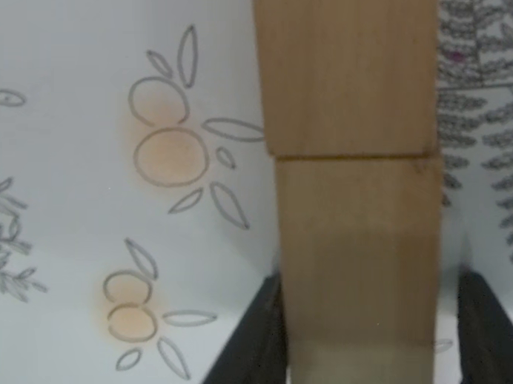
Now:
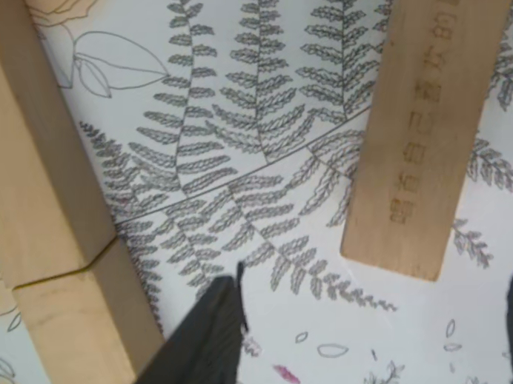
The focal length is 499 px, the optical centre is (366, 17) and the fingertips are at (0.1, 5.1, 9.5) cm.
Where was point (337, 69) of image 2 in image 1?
out of view
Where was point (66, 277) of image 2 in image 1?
[386, 161]
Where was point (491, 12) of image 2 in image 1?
out of view
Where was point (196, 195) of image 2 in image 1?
out of view
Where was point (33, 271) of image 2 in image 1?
[330, 141]
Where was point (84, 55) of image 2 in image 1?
out of view
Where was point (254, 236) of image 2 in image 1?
out of view
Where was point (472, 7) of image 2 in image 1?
out of view
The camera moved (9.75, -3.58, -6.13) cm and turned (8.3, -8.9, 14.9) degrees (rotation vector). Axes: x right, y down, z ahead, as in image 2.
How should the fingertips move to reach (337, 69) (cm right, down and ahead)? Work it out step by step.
In image 1: out of view, so can't triangulate
Depth ≈ 12.9 cm
Right of the camera ≈ -0.7 cm
Down from the camera ≈ 1.2 cm
Offset = (right, down, depth) - fingertips = (-0.7, 1.2, 12.9) - (0.1, 5.1, 9.5) = (-0.8, -3.9, 3.4) cm
Would the fingertips close on that exact spot? no
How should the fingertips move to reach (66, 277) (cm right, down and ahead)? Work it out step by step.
In image 1: (386, 161)
Lens distortion: small
With the camera's turn undone = (386, 161) rotated by (-8.3, 8.9, -14.9) degrees = (517, 226)
Parallax in x = 517 - 66 = 451 px
Pixels from centre = 517 - 366 = 151 px
Depth = (focal length · move right - pixels from centre · move ahead) / parallax = (499 · 9.75 - 151 · (-6.13)) / 451 = (4865.25 - (-925.63)) / 451 = 5790.88 / 451 = 12.8 cm
Right of the camera ≈ -7.7 cm
Down from the camera ≈ 6.3 cm
Offset = (right, down, depth) - fingertips = (-7.7, 6.3, 12.8) - (0.1, 5.1, 9.5) = (-7.8, 1.2, 3.3) cm
Would the fingertips close on that exact spot? no
